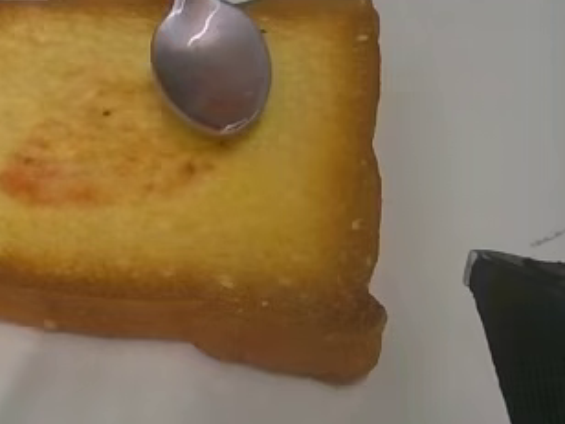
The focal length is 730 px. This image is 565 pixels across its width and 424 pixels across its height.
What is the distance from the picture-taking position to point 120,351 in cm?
16.8

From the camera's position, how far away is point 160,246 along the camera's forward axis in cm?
15.0

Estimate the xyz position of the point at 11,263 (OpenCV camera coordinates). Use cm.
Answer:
(-5.9, 1.1, 15.2)

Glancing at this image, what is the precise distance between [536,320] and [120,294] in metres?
0.086

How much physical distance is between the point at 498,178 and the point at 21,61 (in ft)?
0.444

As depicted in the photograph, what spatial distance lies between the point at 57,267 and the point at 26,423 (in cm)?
3.7

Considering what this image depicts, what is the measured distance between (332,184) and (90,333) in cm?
6.6

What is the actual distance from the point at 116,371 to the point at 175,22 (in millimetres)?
83

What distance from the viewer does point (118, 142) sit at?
0.172 metres

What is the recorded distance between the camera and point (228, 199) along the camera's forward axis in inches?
6.27

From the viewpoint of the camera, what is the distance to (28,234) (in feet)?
0.506

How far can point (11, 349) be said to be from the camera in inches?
6.55

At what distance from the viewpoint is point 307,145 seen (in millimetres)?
170

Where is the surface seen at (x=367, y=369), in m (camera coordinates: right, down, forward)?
(0.018, 0.034, 0.161)

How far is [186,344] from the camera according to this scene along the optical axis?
0.556 ft

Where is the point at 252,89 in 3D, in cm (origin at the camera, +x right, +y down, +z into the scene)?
(-0.8, -2.9, 17.0)

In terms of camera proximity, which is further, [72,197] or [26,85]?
[26,85]

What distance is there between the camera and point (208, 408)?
0.527 feet
